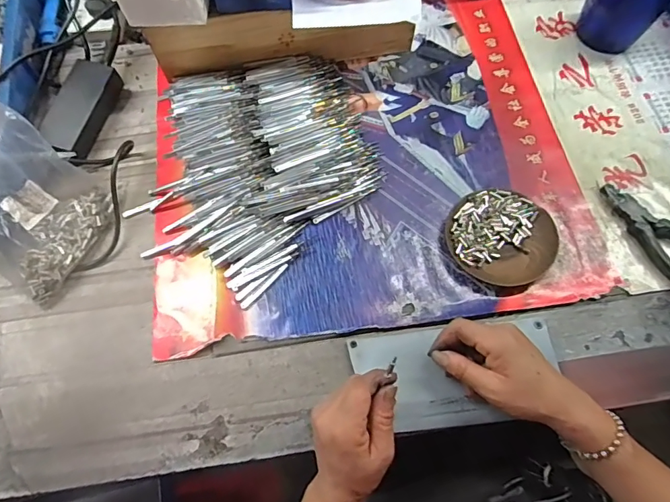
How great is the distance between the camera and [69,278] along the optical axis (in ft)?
1.65

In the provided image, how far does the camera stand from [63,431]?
0.45 metres

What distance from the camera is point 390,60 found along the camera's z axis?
0.62m

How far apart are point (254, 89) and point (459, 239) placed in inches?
12.38

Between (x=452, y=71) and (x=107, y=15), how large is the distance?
1.552ft

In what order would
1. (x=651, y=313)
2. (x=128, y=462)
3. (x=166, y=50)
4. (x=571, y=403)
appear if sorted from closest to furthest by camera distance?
1. (x=571, y=403)
2. (x=128, y=462)
3. (x=651, y=313)
4. (x=166, y=50)

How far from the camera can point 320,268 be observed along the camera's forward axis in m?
0.51

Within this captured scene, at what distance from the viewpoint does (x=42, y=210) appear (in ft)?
1.61

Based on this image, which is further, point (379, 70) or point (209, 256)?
point (379, 70)

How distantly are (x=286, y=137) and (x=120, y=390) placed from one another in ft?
1.10

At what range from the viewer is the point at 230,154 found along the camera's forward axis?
529mm

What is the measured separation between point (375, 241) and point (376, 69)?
25.4 cm

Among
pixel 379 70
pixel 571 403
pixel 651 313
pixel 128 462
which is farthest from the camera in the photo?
pixel 379 70

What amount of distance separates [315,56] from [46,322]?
0.46 meters

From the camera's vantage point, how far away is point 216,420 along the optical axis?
44.7 centimetres

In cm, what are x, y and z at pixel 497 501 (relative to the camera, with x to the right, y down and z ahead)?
(13.5, 21.0, 39.0)

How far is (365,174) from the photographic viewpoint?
0.55 meters

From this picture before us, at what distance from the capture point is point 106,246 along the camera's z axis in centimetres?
51.8

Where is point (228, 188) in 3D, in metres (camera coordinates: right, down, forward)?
(-0.125, -0.073, 0.521)

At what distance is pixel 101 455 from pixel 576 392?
444 mm

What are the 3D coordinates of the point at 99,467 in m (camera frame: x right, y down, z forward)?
(-0.228, 0.209, 0.430)

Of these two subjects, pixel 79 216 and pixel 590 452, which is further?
pixel 79 216

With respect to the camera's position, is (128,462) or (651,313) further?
(651,313)
